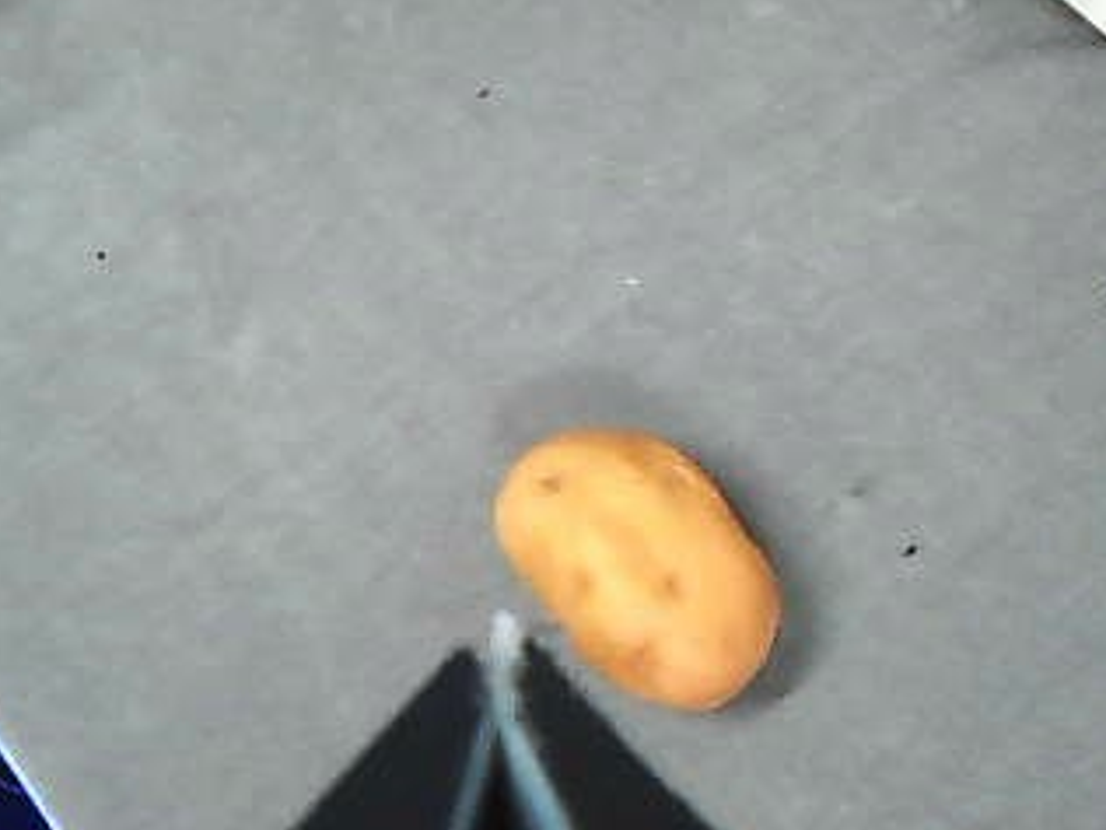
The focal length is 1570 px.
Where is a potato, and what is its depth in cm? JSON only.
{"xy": [628, 541], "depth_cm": 43.9}
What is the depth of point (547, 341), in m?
0.519
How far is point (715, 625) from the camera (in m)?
0.434
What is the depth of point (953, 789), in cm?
46.5
